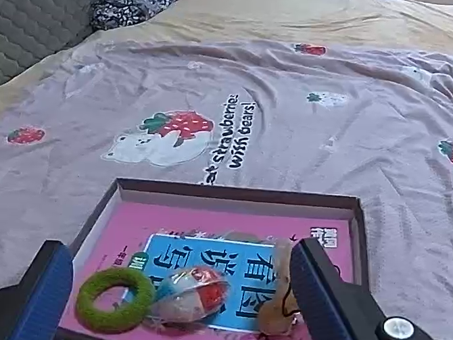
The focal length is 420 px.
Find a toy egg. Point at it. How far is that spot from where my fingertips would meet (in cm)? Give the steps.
Where the fingertips would meet: at (187, 253), depth ~ 12.9 cm
Toy egg: at (193, 293), depth ~ 34.1 cm
Ahead = object depth - fingertip depth = 34.1 - 12.9 = 21.2 cm
Right of the fingertips ~ 0.7 cm
Down from the fingertips ~ 9.6 cm
Distance = sqrt(ahead**2 + right**2 + down**2) = sqrt(21.2**2 + 0.7**2 + 9.6**2) = 23.3 cm
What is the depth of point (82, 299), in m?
0.371
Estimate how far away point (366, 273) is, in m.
0.359
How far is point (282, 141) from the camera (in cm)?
61.0
